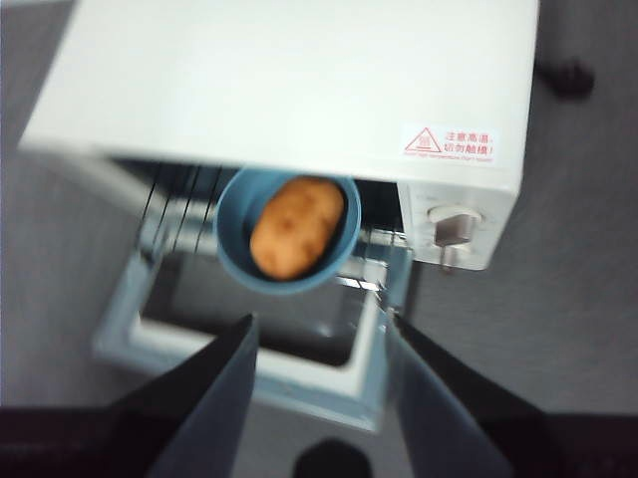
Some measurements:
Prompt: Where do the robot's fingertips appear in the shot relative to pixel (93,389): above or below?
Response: above

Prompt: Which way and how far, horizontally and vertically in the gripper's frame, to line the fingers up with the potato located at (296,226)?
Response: left 0.9 inches, down 1.7 inches

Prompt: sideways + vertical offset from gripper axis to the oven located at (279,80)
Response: left 1.2 inches, up 2.4 inches

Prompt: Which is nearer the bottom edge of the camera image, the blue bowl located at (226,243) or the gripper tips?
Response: the gripper tips

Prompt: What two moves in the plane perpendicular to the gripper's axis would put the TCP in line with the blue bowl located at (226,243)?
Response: left 3.2 inches, down 2.5 inches

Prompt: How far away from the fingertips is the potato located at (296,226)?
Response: approximately 8.5 inches

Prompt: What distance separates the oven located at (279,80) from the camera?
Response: approximately 12.1 inches

